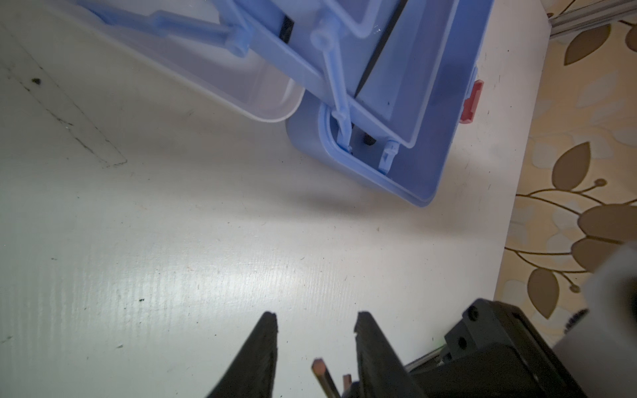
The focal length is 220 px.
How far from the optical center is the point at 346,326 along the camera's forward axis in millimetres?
284

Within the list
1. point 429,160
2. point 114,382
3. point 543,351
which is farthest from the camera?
point 429,160

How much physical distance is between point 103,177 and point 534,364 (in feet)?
0.832

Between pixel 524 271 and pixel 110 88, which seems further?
pixel 524 271

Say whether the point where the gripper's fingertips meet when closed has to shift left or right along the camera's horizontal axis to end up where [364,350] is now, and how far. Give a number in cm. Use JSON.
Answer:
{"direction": "right", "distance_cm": 1.7}

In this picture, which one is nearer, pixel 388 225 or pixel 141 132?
pixel 141 132

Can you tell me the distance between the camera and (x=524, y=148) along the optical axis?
54.3 centimetres

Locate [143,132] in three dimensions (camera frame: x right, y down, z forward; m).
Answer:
(-0.117, -0.042, 0.149)

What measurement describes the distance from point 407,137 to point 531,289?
27.39 inches

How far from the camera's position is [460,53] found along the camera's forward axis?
0.785 ft

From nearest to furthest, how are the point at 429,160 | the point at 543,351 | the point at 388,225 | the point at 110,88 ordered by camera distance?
1. the point at 543,351
2. the point at 110,88
3. the point at 429,160
4. the point at 388,225

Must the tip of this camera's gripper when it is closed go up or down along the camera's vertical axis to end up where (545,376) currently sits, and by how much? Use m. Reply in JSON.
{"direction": "down", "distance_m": 0.023}

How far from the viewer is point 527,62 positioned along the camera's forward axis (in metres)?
0.484

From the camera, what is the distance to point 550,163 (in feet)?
1.833

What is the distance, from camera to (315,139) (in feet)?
0.506

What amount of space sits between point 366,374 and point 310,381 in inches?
9.33

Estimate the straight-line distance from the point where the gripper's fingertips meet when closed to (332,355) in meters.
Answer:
0.227

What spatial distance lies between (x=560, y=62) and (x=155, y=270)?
2.987ft

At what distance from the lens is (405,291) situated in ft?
1.138

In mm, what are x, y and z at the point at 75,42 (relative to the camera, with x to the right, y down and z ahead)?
(-138, -83, 127)

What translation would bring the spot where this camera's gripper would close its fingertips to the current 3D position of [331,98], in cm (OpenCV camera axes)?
(0.8, -9.9, 1.9)

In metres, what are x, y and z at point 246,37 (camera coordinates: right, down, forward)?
(-0.029, -0.060, 0.088)

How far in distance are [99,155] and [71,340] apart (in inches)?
4.49

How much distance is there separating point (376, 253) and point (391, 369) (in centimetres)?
24.1

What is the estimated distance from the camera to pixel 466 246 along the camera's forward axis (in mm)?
445

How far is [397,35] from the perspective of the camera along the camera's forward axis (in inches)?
6.33
